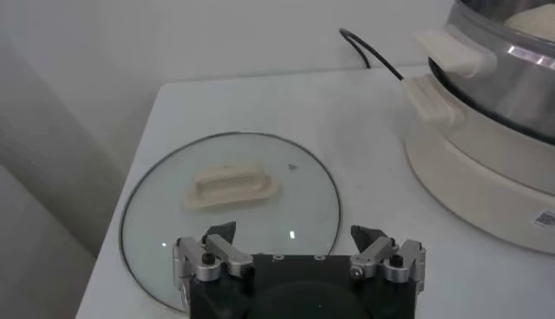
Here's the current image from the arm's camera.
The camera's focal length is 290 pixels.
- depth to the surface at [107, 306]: 0.288 m
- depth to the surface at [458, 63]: 0.253 m
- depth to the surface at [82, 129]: 0.643 m
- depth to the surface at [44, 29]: 0.500 m
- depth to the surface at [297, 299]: 0.125 m
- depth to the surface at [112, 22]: 0.504 m
